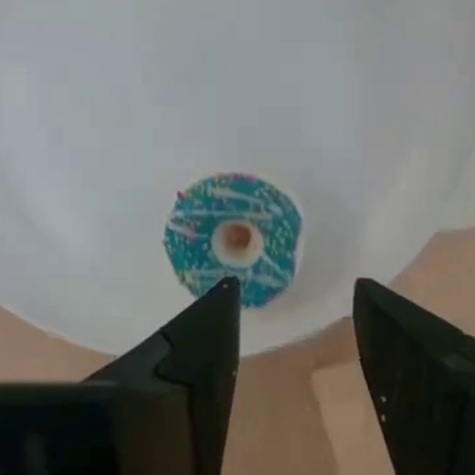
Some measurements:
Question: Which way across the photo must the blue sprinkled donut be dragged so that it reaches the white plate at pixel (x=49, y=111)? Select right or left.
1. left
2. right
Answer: 1.

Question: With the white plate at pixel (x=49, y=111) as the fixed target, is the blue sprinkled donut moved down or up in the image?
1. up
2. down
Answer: 1.

